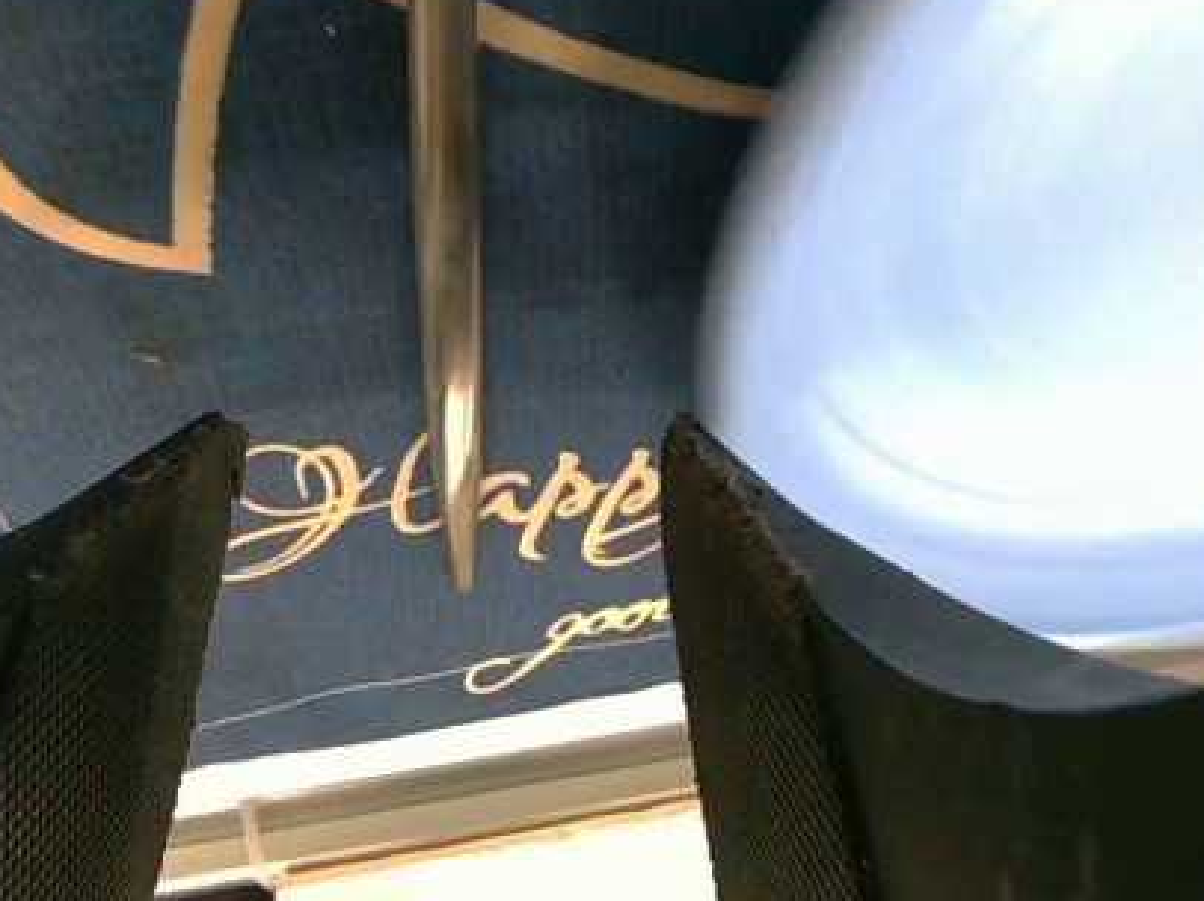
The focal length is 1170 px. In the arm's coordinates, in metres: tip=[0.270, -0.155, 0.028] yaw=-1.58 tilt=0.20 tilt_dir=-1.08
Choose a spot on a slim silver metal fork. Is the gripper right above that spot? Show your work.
Slim silver metal fork: pixel (434, 25)
Where the gripper would land: (425, 350)
Gap right in the image ≈ 0.003 m
Gap up in the image ≈ 0.052 m
Image right, in the arm's axes = (cos(yaw), sin(yaw)) = (cos(-1.58), sin(-1.58)) = (-0.009, -1.000)
Image up, in the arm's axes = (-sin(yaw), cos(yaw)) = (1.000, -0.009)
Move = gap right * image right + gap up * image up = 0.003 * (-0.009, -1.000) + 0.052 * (1.000, -0.009) = (0.052, -0.003) m
Target = tip + move = (0.270, -0.155) + (0.052, -0.003) = (0.322, -0.158) m
Length of the move = sqrt(0.052^2 + (-0.003)^2) = 0.052 m
Lined up (within 0.02 m)? 0.052 >= 0.02, so no
